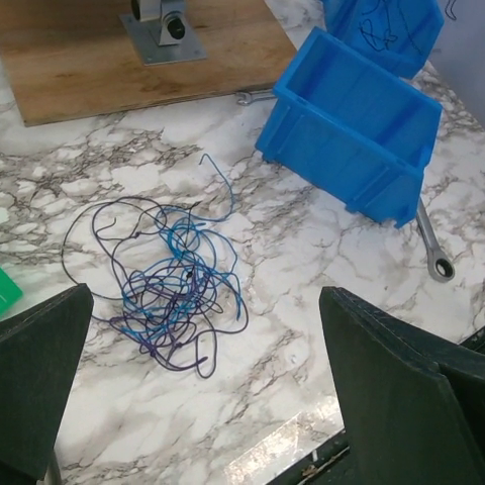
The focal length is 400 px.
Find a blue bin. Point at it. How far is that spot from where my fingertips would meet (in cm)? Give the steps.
Where the fingertips would meet: at (208, 297), depth ~ 14.9 cm
Blue bin: at (340, 141), depth ~ 47.2 cm
Ahead = object depth - fingertip depth = 47.2 - 14.9 = 32.3 cm
Right of the fingertips ~ 14.4 cm
Down from the fingertips ~ -14.5 cm
Total distance = sqrt(ahead**2 + right**2 + down**2) = sqrt(32.3**2 + 14.4**2 + (-14.5)**2) = 38.2 cm
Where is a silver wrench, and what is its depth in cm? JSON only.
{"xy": [441, 268], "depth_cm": 55.2}
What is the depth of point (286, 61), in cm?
63.2
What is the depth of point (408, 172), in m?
0.454
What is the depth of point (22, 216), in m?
0.418
